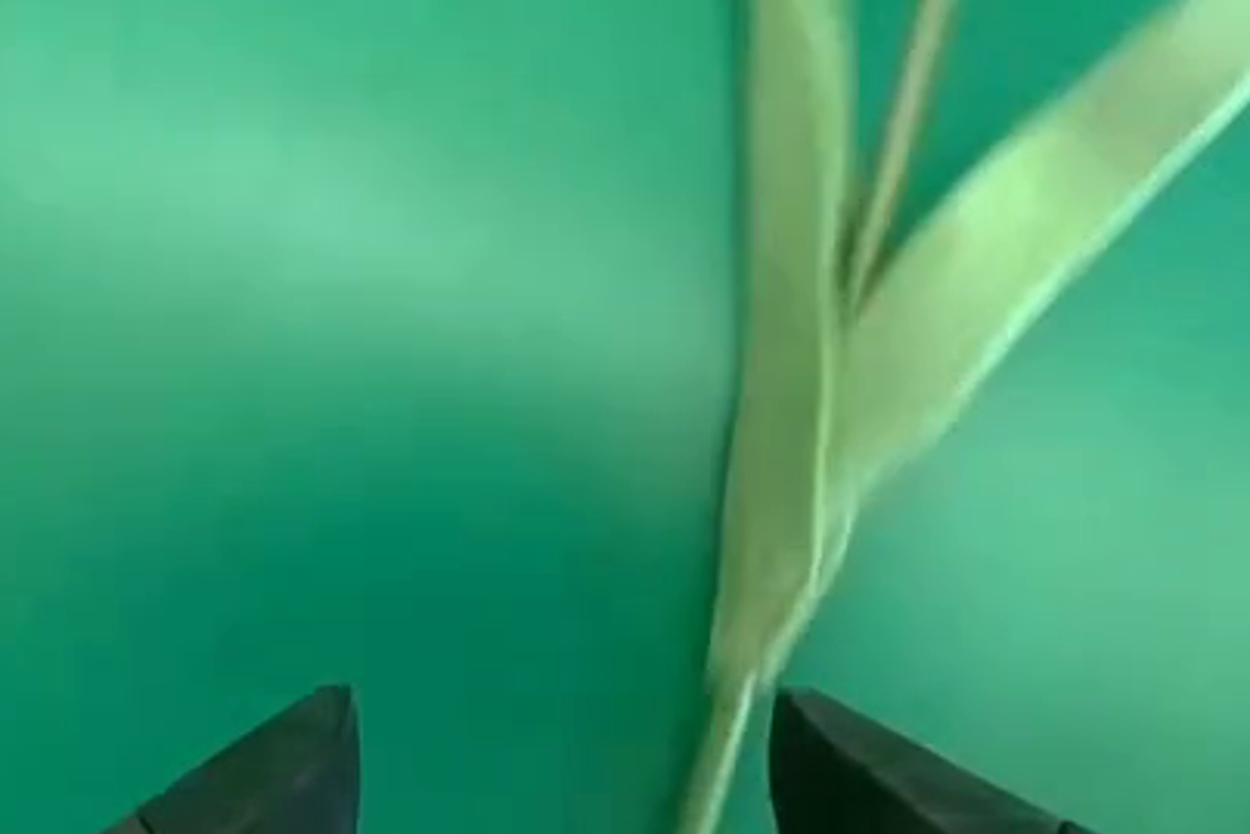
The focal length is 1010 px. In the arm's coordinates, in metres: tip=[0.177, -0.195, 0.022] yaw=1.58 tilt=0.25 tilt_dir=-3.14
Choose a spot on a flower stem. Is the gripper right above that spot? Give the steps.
Flower stem: at (696, 820)
Where the gripper would land: (555, 682)
Offset right in the picture ≈ 0.020 m
Offset up in the picture ≈ -0.019 m
Picture right, in the arm's axes = (cos(yaw), sin(yaw)) = (cos(1.58), sin(1.58)) = (-0.009, 1.000)
Picture up, in the arm's axes = (-sin(yaw), cos(yaw)) = (-1.000, -0.009)
Move = offset right × picture right + offset up × picture up = 0.020 × (-0.009, 1.000) + (-0.019) × (-1.000, -0.009) = (0.019, 0.020) m
New position = tip + move = (0.177, -0.195) + (0.019, 0.020) = (0.196, -0.175) m
Distance to move = √(0.019² + 0.020²) = 0.028 m
Lined up (within 0.02 m)? 0.028 ≥ 0.02, so no
